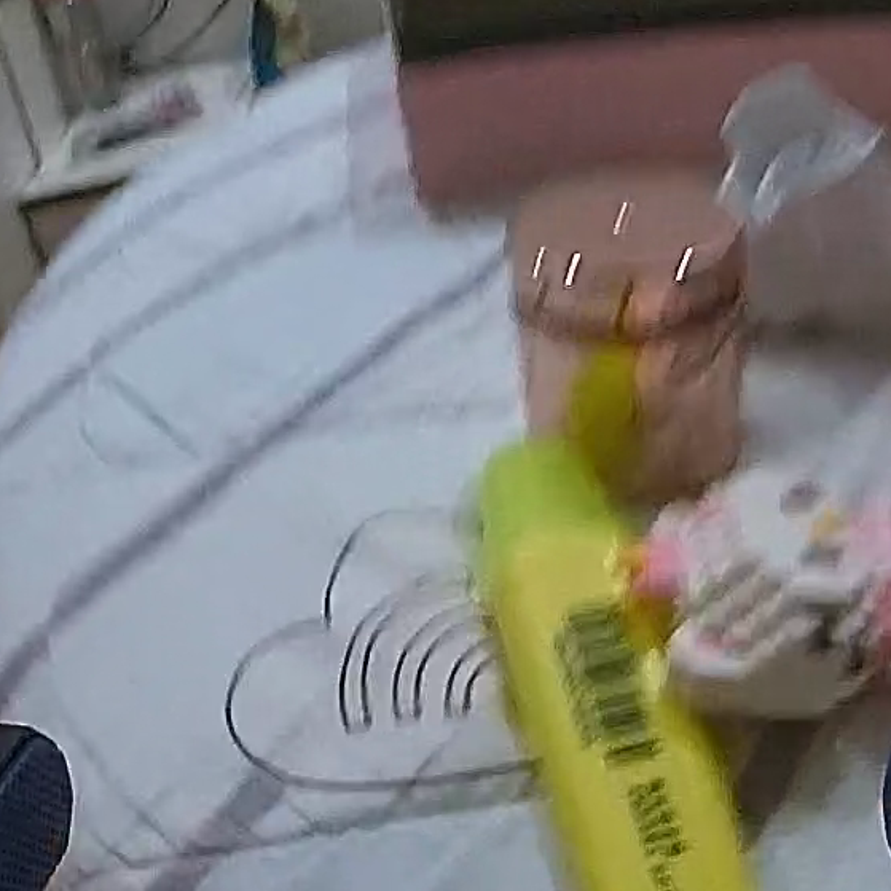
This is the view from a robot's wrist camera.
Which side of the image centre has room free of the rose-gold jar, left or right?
left
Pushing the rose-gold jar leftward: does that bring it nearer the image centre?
yes
